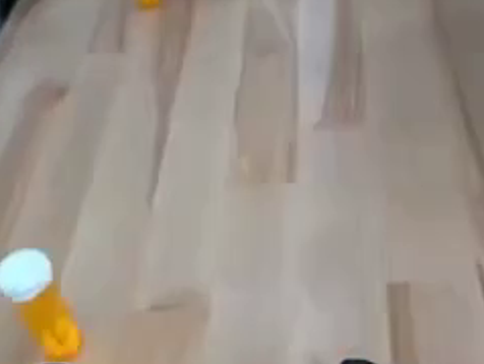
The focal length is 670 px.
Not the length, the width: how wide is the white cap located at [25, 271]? 0.026 meters
